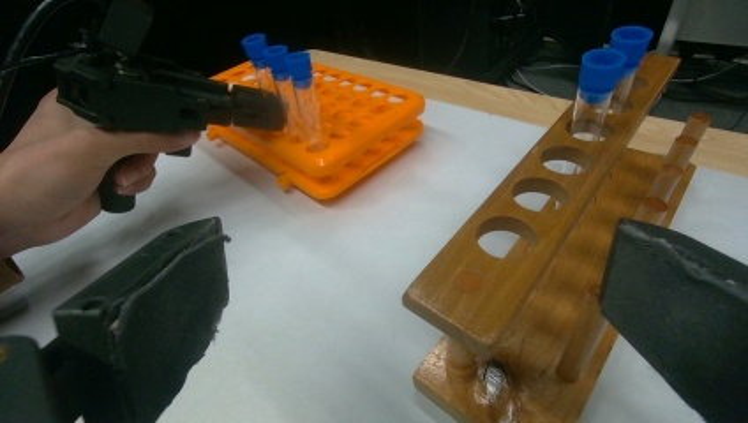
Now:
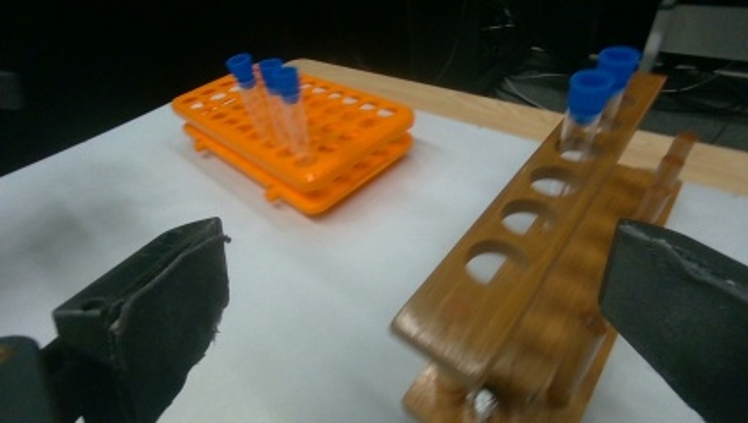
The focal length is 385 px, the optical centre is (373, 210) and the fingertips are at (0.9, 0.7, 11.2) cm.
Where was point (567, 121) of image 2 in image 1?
[578, 103]
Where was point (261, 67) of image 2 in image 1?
[275, 52]
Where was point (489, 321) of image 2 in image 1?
[499, 293]
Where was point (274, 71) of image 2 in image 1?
[287, 55]
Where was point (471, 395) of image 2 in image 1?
[481, 371]
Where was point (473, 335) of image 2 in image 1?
[483, 306]
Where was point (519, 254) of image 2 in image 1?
[529, 230]
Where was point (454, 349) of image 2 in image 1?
[465, 318]
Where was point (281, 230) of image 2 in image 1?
[292, 215]
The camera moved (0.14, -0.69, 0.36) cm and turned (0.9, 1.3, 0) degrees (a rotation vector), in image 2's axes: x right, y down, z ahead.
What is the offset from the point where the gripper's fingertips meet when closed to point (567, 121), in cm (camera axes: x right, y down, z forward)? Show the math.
Same point in image 1: (578, 103)
Lens distortion: small, but there's too little parallax to triangulate reliably
Depth ~ 17.8 cm
Right of the camera = (x - centre x) * depth / focal length = (567 - 373) * 17.8 / 385 = 9.0 cm
Down from the camera = (y - centre y) * depth / focal length = (121 - 210) * 17.8 / 385 = -4.1 cm
From the fingertips = (right, down, depth) - fingertips = (9.0, -4.1, 17.8) - (0.9, 0.7, 11.2) = (8.1, -4.8, 6.6) cm
Between the fingers? no
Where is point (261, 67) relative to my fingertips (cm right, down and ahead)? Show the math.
Same point in image 1: (275, 52)
Lens distortion: small
Without the rotation = (275, 52) rotated by (-0.9, -1.3, 0) degrees = (266, 58)
Disparity in y = 58 - 67 = -9 px, too small to triangulate
Depth ~ 24.7 cm
Right of the camera = (x - centre x) * depth / focal length = (261 - 373) * 24.7 / 385 = -7.2 cm
Down from the camera = (y - centre y) * depth / focal length = (67 - 210) * 24.7 / 385 = -9.2 cm
From the fingertips = (right, down, depth) - fingertips = (-7.2, -9.2, 24.7) - (0.9, 0.7, 11.2) = (-8.1, -9.9, 13.5) cm
Between the fingers? no
